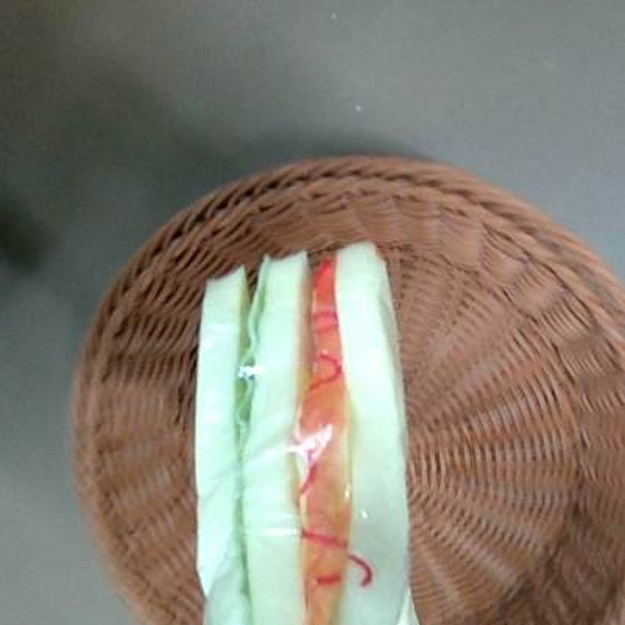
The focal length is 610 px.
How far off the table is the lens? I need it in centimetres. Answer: 31.3 centimetres
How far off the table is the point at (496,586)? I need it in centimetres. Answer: 1.6 centimetres
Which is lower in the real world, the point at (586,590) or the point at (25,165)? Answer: the point at (25,165)
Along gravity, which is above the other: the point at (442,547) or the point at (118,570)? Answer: the point at (118,570)
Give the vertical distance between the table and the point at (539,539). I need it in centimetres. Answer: 1.6 centimetres
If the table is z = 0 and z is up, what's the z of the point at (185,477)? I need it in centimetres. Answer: 1.8 centimetres
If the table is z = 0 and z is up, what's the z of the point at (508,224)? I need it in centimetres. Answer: 5.8 centimetres
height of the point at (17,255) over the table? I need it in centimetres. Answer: 0.0 centimetres
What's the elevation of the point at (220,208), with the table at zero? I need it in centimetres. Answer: 5.3 centimetres
